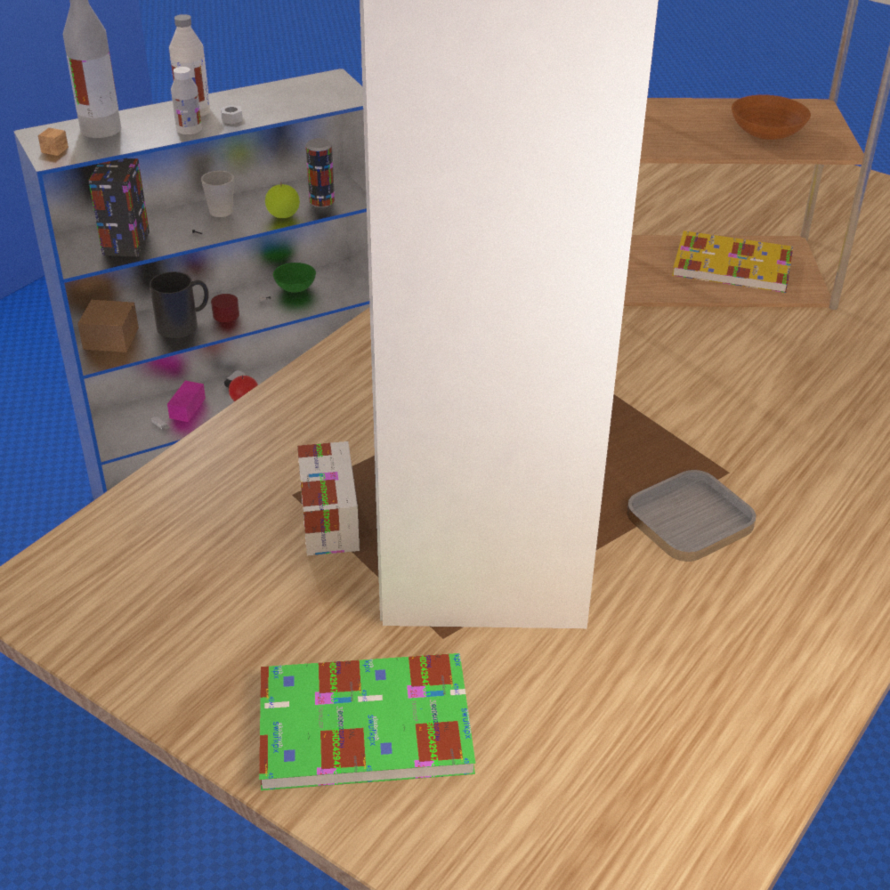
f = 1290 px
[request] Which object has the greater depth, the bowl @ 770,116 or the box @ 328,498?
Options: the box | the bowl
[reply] the bowl
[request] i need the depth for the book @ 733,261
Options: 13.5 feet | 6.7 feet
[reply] 6.7 feet
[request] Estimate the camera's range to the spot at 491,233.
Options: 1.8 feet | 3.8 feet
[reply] 3.8 feet
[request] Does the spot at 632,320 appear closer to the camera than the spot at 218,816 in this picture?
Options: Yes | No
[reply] Yes
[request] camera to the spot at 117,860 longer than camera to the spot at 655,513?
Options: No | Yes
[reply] Yes
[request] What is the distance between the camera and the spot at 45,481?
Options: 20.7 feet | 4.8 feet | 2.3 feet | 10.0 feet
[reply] 10.0 feet
